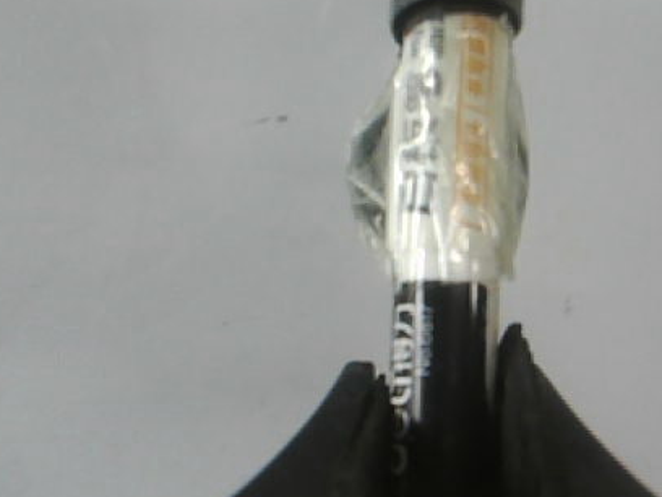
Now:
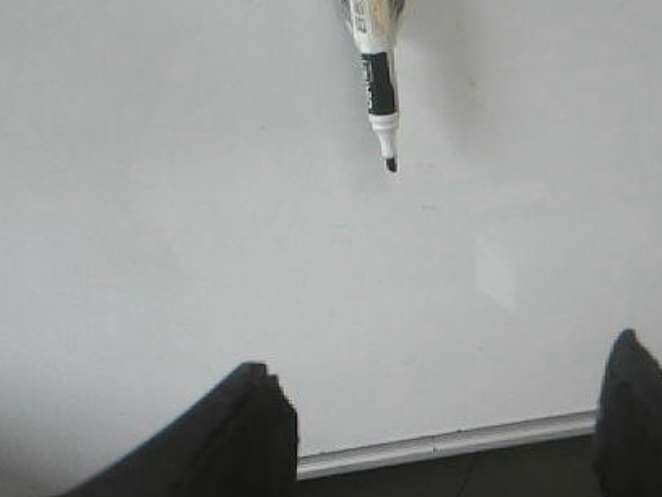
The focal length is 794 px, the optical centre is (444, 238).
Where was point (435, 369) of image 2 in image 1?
out of view
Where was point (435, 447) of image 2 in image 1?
out of view
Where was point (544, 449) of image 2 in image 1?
out of view
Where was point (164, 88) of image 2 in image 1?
[83, 225]
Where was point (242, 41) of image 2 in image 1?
[225, 174]
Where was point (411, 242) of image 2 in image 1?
out of view
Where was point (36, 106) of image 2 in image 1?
out of view
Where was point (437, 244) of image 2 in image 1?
out of view
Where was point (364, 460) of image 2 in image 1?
out of view
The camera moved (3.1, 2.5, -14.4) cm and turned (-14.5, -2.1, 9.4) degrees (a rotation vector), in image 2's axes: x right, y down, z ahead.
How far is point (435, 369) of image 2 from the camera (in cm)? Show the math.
Same point in image 1: out of view, so can't triangulate
Depth by eye: about 47.5 cm
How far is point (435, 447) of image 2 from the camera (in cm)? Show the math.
Same point in image 1: out of view, so can't triangulate
Depth by eye: about 49.9 cm
